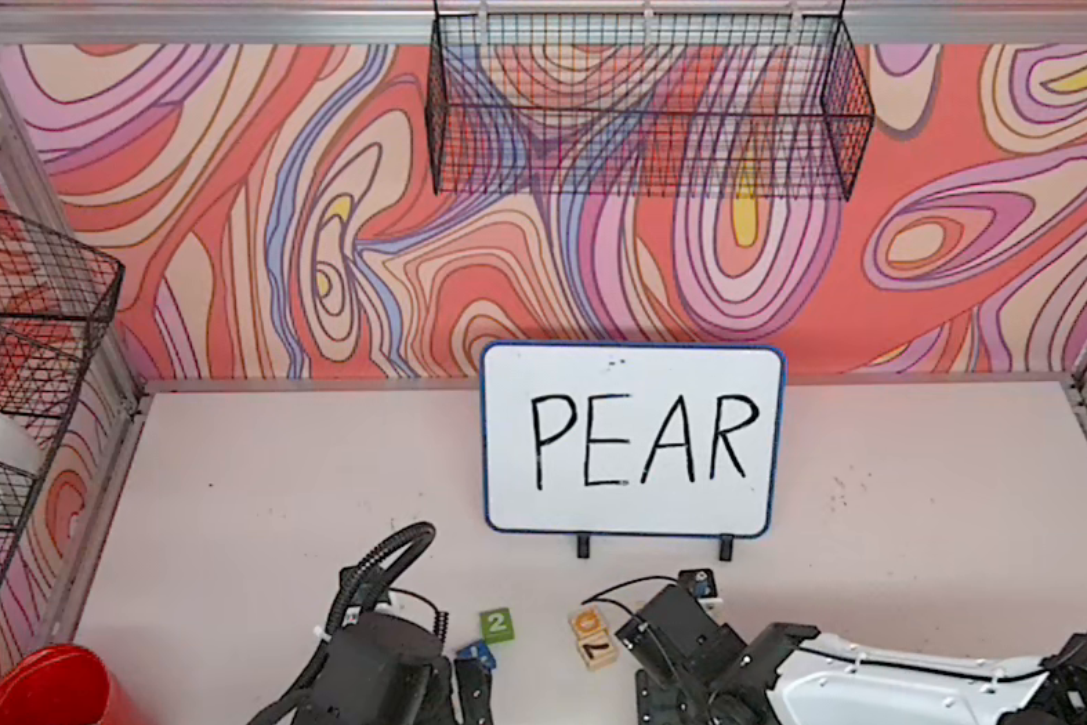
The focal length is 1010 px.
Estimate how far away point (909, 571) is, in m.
1.05
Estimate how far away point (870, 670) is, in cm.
61.4
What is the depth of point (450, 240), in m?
1.12
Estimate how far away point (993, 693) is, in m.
0.54
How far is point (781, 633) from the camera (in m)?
0.70
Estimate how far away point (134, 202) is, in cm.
105.9
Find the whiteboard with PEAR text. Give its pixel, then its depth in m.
(582, 438), 1.019 m
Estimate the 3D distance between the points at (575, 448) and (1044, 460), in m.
0.56
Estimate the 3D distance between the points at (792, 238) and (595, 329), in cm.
24.9
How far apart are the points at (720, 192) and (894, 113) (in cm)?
18.8
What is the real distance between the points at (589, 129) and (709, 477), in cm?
37.3
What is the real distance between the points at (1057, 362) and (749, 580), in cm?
54.2
